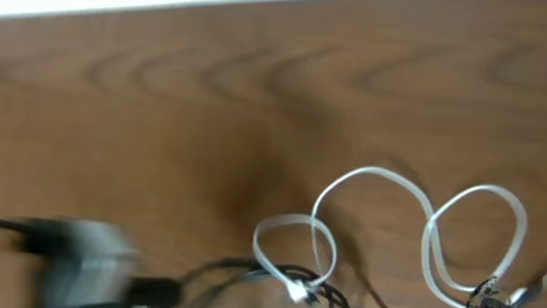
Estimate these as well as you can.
Operator: Is it the spot at pixel column 150, row 286 or the spot at pixel column 351, row 67 that's farther from the camera?
a) the spot at pixel column 150, row 286
b) the spot at pixel column 351, row 67
Robot: b)
Operator: Would the spot at pixel column 149, row 303 be more than 80 centimeters from the camera in this shot?
a) Yes
b) No
Robot: b)
Operator: Length of the straight line joining the spot at pixel column 351, row 67 and the spot at pixel column 280, row 257?
a) 22 centimeters
b) 40 centimeters
Robot: a)
Operator: Tell me if the spot at pixel column 159, row 252 is farther away than the spot at pixel column 506, row 54.
a) Yes
b) No
Robot: a)
